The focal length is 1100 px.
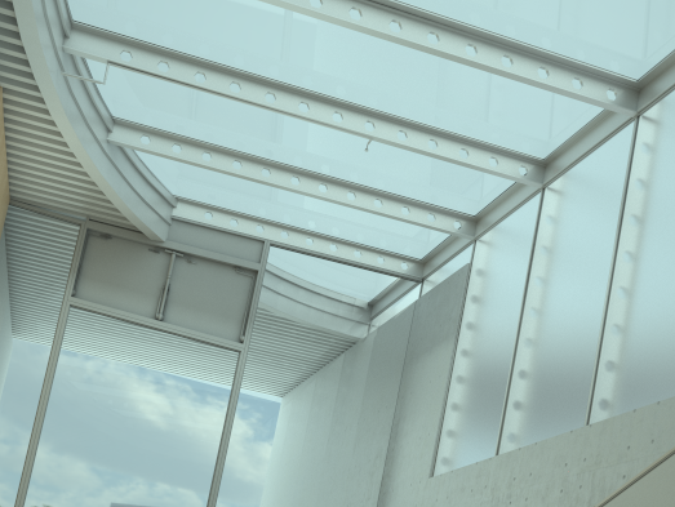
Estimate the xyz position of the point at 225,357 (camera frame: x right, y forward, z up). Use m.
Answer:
(-1.29, 12.85, -1.19)

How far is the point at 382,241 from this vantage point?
44.1 ft

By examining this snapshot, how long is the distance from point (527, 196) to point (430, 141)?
1097 millimetres

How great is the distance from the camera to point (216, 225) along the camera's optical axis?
13.3m

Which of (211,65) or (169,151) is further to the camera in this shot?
(169,151)

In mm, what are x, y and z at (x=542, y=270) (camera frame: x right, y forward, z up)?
(1842, 10034, -140)

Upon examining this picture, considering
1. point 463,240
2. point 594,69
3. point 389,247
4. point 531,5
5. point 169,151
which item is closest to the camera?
point 531,5

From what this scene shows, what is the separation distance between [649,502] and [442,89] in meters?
6.25

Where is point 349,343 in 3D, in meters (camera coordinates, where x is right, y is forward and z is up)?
(0.13, 13.30, -1.06)

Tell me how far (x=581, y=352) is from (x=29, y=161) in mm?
5909

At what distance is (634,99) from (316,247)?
5269 mm

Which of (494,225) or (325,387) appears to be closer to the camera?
(494,225)

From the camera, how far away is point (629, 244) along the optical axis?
8.47 metres

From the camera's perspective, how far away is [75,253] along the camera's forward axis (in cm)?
1272

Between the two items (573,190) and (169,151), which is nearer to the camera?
(573,190)

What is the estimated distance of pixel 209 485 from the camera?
12.3m

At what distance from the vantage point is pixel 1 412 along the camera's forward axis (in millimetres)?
12011

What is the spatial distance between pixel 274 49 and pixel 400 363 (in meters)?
4.92

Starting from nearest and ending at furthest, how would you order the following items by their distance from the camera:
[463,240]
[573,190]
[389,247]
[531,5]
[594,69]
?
[531,5], [594,69], [573,190], [463,240], [389,247]

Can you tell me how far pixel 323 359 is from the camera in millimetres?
13160

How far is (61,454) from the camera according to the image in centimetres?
1203

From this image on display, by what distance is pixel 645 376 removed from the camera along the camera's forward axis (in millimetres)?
7516

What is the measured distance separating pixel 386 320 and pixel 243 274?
1.78m
